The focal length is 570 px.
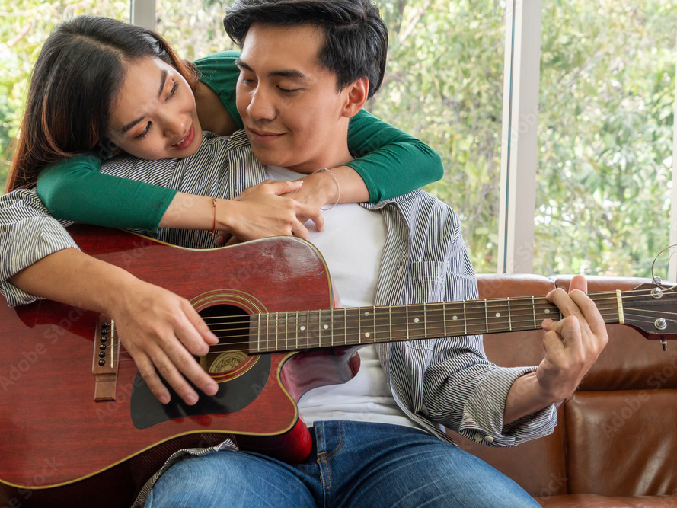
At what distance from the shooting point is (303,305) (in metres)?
1.14

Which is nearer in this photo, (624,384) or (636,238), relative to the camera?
(624,384)

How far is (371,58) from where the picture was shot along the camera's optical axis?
4.91 feet

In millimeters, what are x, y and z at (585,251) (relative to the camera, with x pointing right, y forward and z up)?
(1037, 2421, 9)

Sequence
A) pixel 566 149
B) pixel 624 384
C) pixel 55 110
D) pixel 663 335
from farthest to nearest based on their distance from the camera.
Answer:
pixel 566 149, pixel 624 384, pixel 55 110, pixel 663 335

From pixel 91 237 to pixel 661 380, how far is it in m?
1.70

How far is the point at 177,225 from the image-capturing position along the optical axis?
1.24m

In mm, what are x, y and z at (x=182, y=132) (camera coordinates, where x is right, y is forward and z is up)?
(-380, 1390, 296)

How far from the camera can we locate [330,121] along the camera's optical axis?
4.74ft

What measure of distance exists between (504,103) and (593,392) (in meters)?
1.20

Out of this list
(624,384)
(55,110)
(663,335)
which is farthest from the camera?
(624,384)

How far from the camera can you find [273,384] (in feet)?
3.49

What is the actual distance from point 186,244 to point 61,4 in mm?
1240

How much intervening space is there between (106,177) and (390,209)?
0.67 metres

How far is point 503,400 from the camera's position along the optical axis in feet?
3.90

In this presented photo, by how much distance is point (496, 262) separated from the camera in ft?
7.88

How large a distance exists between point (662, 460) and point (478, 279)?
75cm

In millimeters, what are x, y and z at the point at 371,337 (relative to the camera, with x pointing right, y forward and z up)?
(62, 1093, -158)

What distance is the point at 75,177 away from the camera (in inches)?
47.9

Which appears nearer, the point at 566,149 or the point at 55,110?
the point at 55,110

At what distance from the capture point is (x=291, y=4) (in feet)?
4.39

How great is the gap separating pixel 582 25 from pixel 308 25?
1.49 meters

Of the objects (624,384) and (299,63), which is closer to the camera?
(299,63)
